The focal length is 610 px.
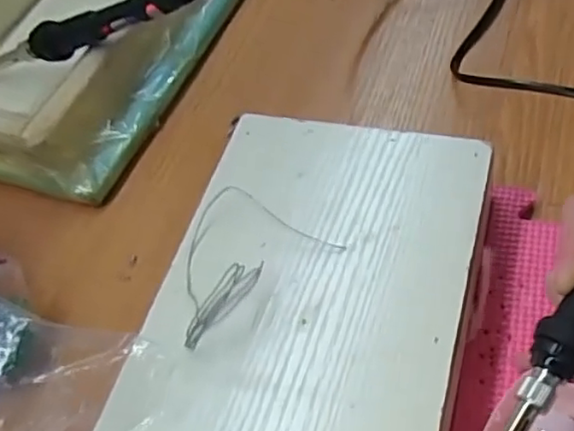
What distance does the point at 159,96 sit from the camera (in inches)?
16.20

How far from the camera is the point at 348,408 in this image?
231 mm

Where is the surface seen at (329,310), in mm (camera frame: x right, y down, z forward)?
(19, 41, 260)

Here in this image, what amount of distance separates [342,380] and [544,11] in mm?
307

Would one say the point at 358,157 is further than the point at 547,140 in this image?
No

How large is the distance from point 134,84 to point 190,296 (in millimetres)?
184

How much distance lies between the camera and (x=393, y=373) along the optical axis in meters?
0.23

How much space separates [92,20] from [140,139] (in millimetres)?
72

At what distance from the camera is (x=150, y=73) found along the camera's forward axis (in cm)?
42.0

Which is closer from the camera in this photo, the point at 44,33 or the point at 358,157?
the point at 358,157

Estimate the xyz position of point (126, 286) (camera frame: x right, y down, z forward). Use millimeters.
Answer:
(-83, 39, 354)

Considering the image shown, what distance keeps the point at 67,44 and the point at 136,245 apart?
133 mm

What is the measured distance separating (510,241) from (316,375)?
0.13m

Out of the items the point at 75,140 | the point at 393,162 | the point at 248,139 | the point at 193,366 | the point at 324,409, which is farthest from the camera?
the point at 75,140

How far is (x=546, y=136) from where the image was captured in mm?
337

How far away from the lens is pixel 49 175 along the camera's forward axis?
38.6 cm

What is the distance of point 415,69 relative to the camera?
39.2 centimetres

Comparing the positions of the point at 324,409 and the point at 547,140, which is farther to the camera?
the point at 547,140

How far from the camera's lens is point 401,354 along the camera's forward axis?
0.24 m

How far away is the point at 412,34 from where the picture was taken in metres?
0.41

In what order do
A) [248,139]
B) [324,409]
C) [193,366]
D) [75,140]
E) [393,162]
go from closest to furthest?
[324,409] < [193,366] < [393,162] < [248,139] < [75,140]

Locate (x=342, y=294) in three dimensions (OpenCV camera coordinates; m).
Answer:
(0.025, 0.034, 0.262)

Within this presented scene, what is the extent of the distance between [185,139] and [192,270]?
0.489ft
